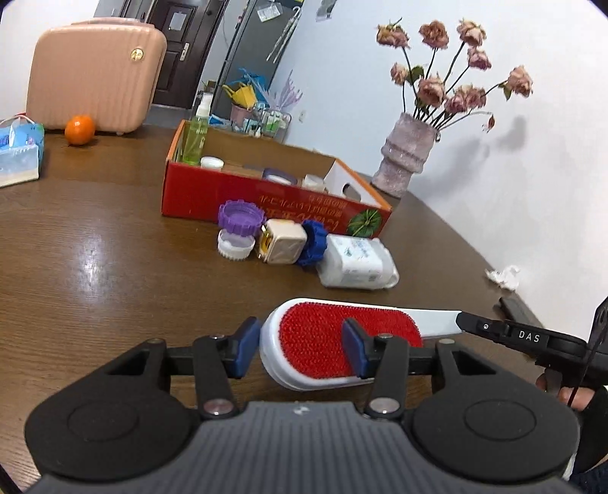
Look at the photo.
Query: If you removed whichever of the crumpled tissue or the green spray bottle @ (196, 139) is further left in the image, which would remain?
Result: the crumpled tissue
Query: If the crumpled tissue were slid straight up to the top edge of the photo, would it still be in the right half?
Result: yes
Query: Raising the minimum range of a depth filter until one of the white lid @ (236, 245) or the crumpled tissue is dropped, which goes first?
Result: the white lid
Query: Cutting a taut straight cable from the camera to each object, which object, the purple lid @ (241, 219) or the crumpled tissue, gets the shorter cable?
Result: the purple lid
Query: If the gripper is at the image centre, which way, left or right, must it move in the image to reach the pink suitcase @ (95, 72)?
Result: left
